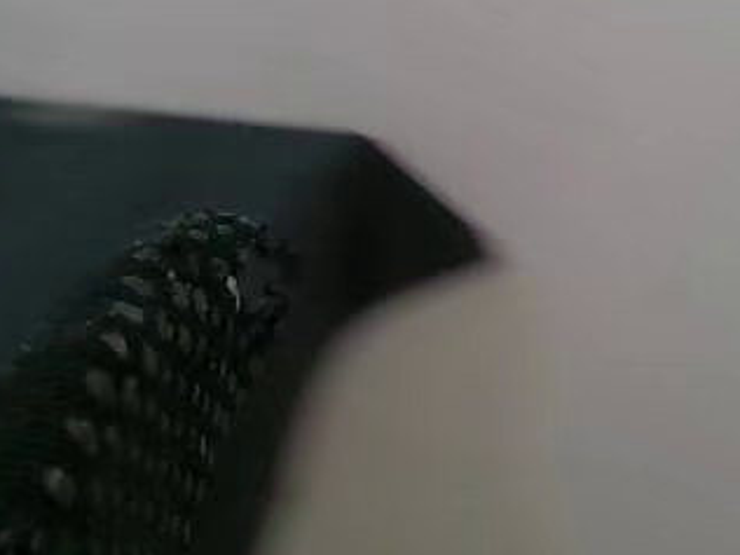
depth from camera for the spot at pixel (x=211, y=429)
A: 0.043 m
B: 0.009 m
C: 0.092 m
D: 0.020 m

C: 0.092 m

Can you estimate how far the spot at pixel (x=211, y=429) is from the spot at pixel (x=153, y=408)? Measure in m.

0.007 m

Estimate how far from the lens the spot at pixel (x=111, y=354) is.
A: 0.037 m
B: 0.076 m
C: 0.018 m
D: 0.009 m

B: 0.076 m

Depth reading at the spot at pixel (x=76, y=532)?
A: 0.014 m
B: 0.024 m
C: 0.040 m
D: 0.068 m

D: 0.068 m

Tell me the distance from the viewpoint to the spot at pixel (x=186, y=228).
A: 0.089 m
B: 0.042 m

A: 0.089 m

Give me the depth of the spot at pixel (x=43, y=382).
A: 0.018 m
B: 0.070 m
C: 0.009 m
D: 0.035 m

B: 0.070 m

